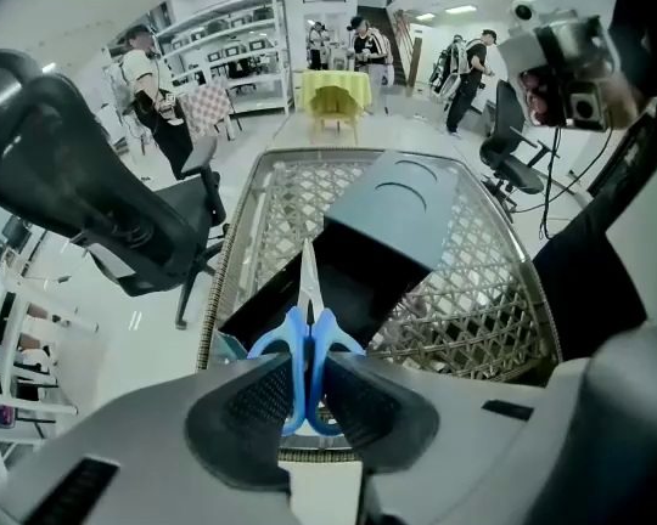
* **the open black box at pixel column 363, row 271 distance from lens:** 27.4 centimeters
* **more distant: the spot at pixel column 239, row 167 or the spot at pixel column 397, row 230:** the spot at pixel column 239, row 167
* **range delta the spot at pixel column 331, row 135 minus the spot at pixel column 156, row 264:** 143.7 centimeters
